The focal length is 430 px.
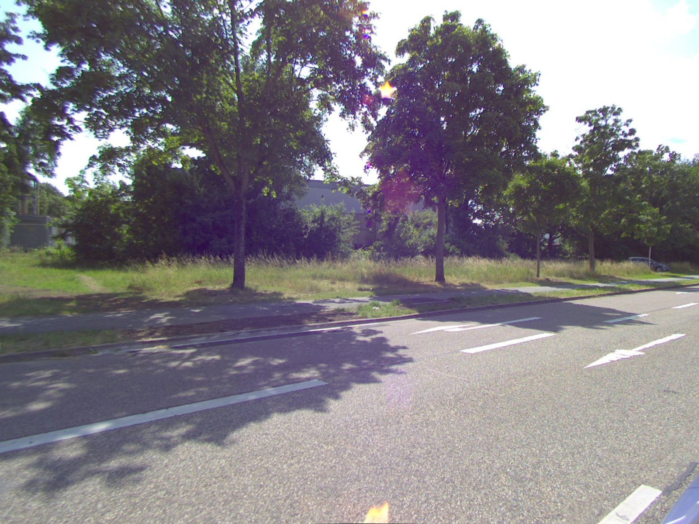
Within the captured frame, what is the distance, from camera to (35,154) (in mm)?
32940

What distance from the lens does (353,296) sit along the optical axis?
14.8 metres

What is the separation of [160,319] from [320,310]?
149 inches

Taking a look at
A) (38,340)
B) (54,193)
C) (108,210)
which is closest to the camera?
(38,340)

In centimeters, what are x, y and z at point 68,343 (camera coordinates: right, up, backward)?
(-444, -124, -707)

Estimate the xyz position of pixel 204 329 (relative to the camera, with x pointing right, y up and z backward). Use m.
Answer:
(-2.83, -1.28, -8.63)

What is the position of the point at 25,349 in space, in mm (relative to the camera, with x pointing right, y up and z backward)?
(-4764, -1239, -6596)

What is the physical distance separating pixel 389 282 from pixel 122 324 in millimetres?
12060

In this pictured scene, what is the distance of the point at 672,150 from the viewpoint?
5488 centimetres

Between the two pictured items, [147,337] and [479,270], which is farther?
[479,270]

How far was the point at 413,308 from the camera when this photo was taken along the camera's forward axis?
11.7 m

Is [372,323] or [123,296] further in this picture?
[123,296]

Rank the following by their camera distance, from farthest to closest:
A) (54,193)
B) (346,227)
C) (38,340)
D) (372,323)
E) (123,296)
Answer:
(54,193) > (346,227) > (123,296) > (372,323) > (38,340)

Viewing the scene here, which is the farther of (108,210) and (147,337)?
(108,210)

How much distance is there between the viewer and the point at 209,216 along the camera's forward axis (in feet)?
90.2

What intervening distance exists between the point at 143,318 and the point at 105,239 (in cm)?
2233

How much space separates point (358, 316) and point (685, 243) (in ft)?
186

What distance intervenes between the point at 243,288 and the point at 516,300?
929cm

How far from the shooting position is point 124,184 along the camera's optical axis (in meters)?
27.7

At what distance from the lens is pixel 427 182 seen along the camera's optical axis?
17873 mm

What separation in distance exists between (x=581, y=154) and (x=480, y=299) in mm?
23162

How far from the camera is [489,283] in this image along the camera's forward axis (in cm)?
2166

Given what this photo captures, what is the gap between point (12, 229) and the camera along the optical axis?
35.9 meters
